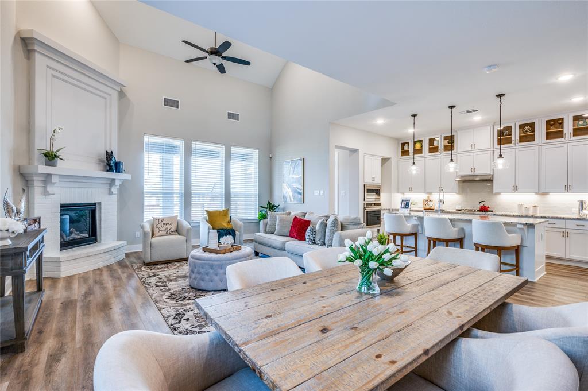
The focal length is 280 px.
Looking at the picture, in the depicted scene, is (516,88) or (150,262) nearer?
(516,88)

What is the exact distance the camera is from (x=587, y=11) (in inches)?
90.4

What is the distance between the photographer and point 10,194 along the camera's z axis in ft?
11.8

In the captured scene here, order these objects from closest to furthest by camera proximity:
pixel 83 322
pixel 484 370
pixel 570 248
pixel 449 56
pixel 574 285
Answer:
pixel 484 370
pixel 83 322
pixel 449 56
pixel 574 285
pixel 570 248

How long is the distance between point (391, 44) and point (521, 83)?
7.49 feet

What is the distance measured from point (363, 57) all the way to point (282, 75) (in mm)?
4857

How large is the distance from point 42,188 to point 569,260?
8590mm

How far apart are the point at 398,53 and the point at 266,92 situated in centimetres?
540

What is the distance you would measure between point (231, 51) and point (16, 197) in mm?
5134

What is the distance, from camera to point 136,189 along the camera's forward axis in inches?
233

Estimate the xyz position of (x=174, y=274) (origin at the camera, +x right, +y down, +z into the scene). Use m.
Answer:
(-1.82, 1.19, 4.21)

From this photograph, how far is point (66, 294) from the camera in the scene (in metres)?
3.37

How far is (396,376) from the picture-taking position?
0.80 metres

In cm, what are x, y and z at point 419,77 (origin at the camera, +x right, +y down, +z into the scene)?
(168, -159, 371)

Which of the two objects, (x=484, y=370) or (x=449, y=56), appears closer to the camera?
(x=484, y=370)

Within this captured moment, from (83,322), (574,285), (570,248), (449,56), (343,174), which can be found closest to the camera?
(83,322)

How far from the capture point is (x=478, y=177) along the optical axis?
6125 mm

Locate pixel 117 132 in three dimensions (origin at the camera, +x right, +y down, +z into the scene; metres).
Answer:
(-3.52, -1.25, 5.52)

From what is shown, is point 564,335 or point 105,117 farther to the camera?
point 105,117

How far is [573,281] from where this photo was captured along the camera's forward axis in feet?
12.8

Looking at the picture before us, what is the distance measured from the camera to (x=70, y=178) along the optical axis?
4453 millimetres

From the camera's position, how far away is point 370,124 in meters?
6.14

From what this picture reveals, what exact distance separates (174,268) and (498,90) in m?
5.67
